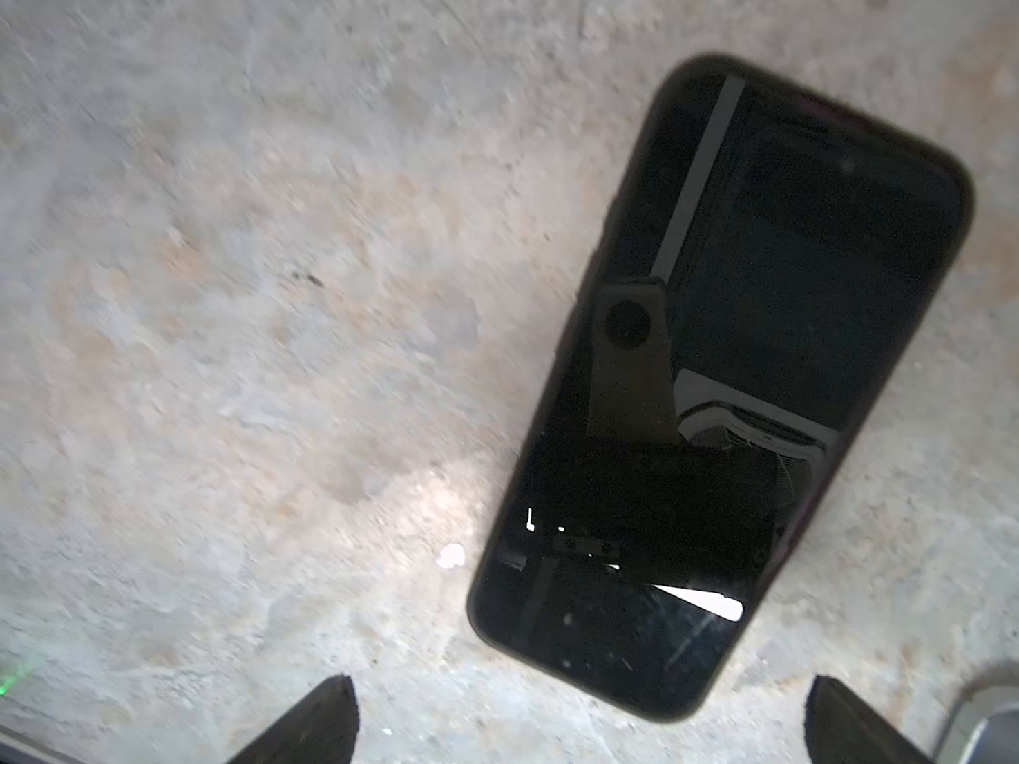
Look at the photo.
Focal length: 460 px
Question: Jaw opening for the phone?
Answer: 7.6 centimetres

